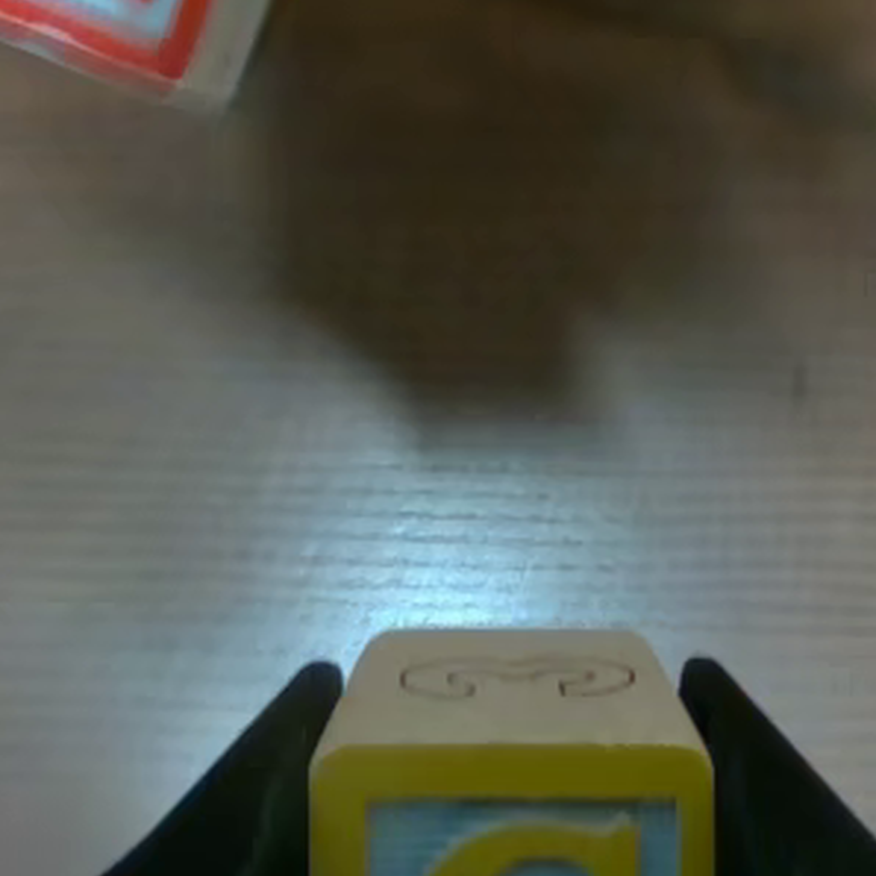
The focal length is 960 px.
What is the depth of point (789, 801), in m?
0.066
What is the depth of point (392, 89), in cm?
12.6
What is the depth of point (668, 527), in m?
0.143
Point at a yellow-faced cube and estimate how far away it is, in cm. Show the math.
Pixel: (510, 765)
Opposite edges: (313, 768), (709, 768)
Apparent size = 709 - 313 = 396 px
True size ≈ 2.9 cm
Depth = focal length × true size / apparent size = 960 × 2.9 / 396 = 7.0 cm
